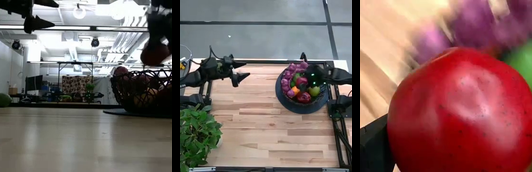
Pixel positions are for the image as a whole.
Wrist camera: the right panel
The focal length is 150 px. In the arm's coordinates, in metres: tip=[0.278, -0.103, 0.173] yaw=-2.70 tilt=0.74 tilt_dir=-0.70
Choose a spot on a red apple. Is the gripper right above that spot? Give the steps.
Red apple: at (464, 110)
Going straight down, the gripper lands at: (460, 111)
Error right in the image ≈ 0.014 m
Error up in the image ≈ -0.006 m
Image right, in the arm's axes = (cos(yaw), sin(yaw)) = (cos(-2.70), sin(-2.70)) = (-0.904, -0.427)
Image up, in the arm's axes = (-sin(yaw), cos(yaw)) = (0.427, -0.904)
Move = error right · image right + error up · image up = 0.014 · (-0.904, -0.427) + (-0.006) · (0.427, -0.904) = (-0.015, -0.001) m
Goal = tip + move = (0.278, -0.103) + (-0.015, -0.001) = (0.263, -0.104) m
Length of the move = √((-0.015)² + (-0.001)²) = 0.015 m
Lined up (within 0.02 m)? 0.015 < 0.02, so yes
